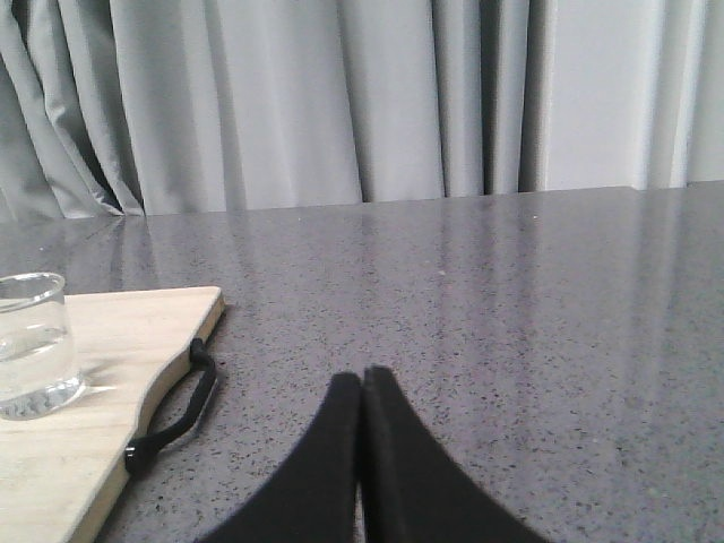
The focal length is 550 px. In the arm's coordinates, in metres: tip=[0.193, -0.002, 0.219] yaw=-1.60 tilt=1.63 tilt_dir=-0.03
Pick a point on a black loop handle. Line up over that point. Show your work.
Black loop handle: at (141, 449)
Going straight down, the gripper lands: below the picture
Error right in the picture ≈ -0.113 m
Error up in the picture ≈ 0.119 m
Picture right, in the arm's axes = (cos(yaw), sin(yaw)) = (cos(-1.60), sin(-1.60)) = (-0.029, -1.000)
Picture up, in the arm's axes = (-sin(yaw), cos(yaw)) = (1.000, -0.029)
Move = error right × picture right + error up × picture up = -0.113 × (-0.029, -1.000) + 0.119 × (1.000, -0.029) = (0.122, 0.110) m
New position = tip + move = (0.193, -0.002) + (0.122, 0.110) = (0.315, 0.108) m
Distance to move = √(0.122² + 0.110²) = 0.164 m
Lined up already (within 0.02 m)? 0.164 ≥ 0.02, so no
